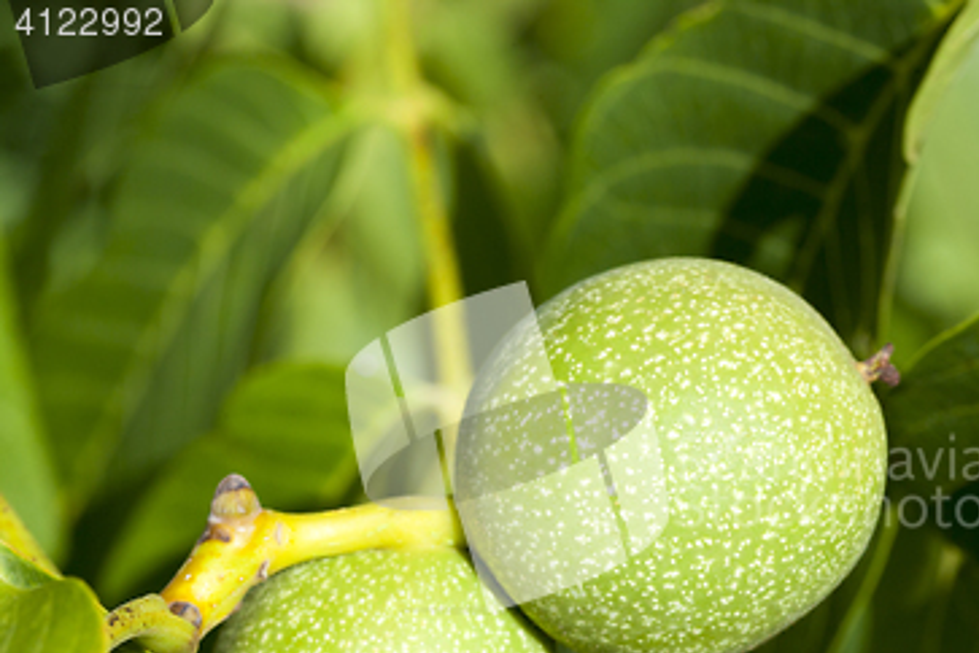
### The leaf stalk located at <262, 557> — depth?
[A] 63.6 centimetres
[B] 42.8 centimetres
[C] 28.8 centimetres
[D] 19.4 centimetres
D

### Compute the depth of the green walnut located at <672, 465> in camera coordinates.
[A] 85.6 centimetres
[B] 8.6 centimetres
[C] 39.8 centimetres
[D] 18.5 centimetres
D

### How far back from the lens is the point at <788, 559>?
[A] 9.6 centimetres
[B] 18.9 centimetres
B

### Estimate the real-world distance between the leaf stalk located at <262, 557> and the green walnut located at <672, 465>.
[A] 3.0 centimetres
[B] 1.9 centimetres
[C] 7.3 centimetres
[D] 4.7 centimetres
D

### What is the distance between the camera and the point at <618, 508>?
[A] 4.6 centimetres
[B] 11.7 centimetres
[C] 18.6 centimetres
[D] 7.4 centimetres
C

### What's the distance from my viewpoint to the point at <627, 303>?
[A] 19.4 centimetres
[B] 11.5 centimetres
[C] 6.8 centimetres
[D] 32.9 centimetres
A

